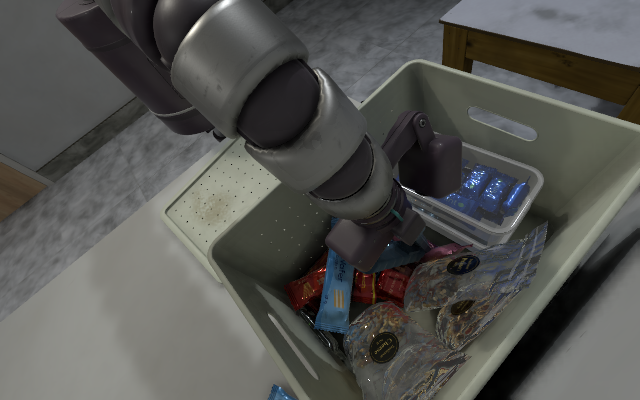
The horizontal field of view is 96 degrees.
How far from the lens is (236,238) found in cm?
38.5

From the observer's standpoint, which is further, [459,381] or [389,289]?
[389,289]

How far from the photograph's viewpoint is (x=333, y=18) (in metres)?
2.316

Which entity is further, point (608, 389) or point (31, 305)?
point (31, 305)

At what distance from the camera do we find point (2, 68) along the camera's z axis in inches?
71.74

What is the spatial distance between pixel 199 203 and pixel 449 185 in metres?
0.574

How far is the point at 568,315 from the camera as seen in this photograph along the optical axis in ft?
0.916

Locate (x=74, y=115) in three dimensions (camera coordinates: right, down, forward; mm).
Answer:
(-1830, -630, 2174)

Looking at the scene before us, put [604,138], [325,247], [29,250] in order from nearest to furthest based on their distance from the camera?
1. [604,138]
2. [325,247]
3. [29,250]

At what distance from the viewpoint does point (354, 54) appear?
78.43 inches

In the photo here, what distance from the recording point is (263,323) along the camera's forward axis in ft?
1.021

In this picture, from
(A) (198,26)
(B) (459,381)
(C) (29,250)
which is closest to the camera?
(A) (198,26)

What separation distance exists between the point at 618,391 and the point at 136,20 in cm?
32.7

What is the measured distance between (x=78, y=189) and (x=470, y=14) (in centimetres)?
264.4

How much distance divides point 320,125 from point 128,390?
1.985 feet

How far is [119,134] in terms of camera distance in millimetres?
2405

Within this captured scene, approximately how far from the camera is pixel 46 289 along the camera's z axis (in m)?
0.712

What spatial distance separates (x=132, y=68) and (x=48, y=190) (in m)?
2.382

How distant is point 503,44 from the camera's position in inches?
24.02

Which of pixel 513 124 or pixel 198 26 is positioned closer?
pixel 198 26

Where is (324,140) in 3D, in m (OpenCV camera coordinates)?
(0.003, -0.041, 0.203)

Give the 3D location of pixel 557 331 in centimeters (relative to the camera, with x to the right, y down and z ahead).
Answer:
(21.9, 12.1, 26.9)

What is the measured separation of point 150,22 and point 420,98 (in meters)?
0.389
